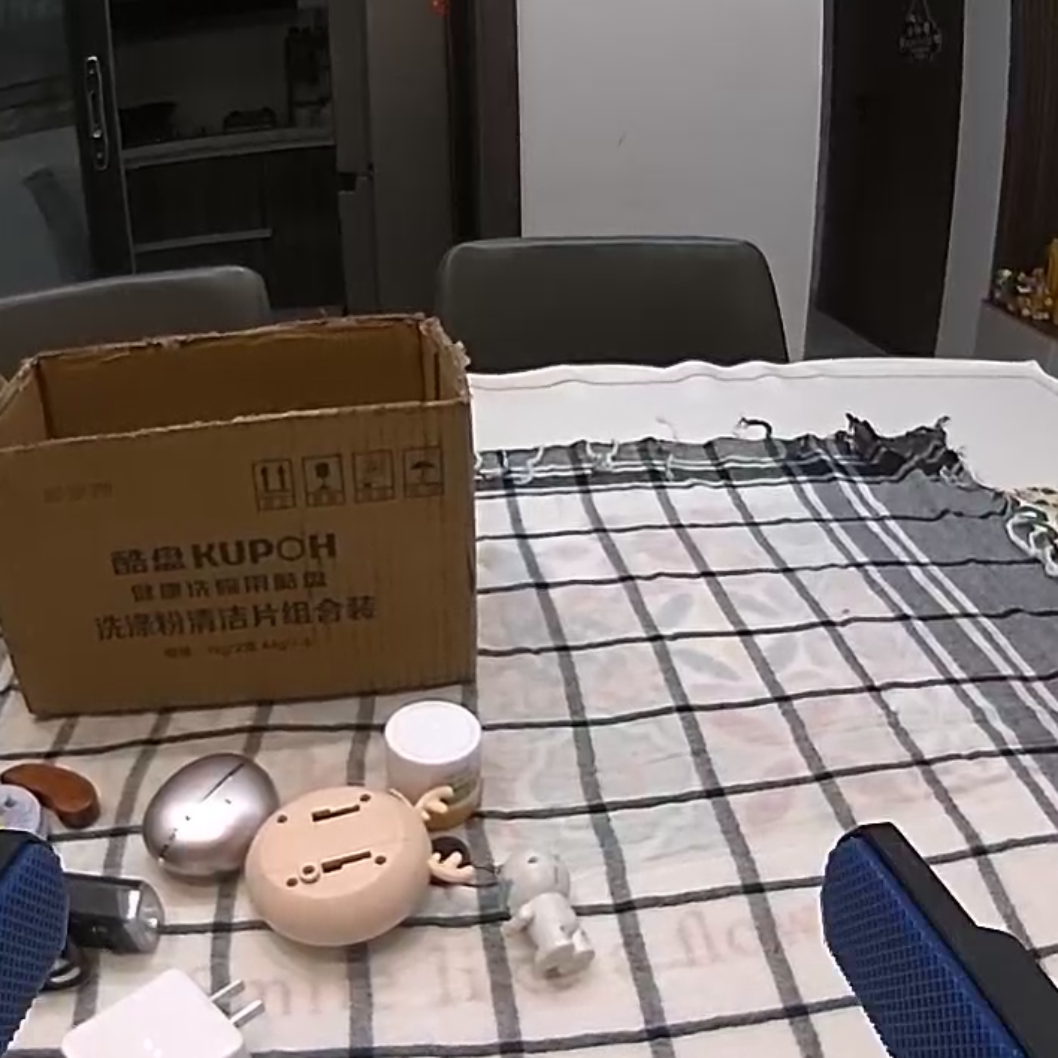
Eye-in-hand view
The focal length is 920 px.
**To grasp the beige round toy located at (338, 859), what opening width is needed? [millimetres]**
69 millimetres

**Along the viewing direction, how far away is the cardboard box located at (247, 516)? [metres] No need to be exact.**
0.39 metres

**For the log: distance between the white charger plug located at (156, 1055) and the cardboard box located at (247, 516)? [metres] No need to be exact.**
0.22 metres

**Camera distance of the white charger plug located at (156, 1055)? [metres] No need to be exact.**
0.26 metres

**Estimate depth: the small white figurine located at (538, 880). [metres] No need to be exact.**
0.32 metres

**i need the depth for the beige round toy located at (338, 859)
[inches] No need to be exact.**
13 inches

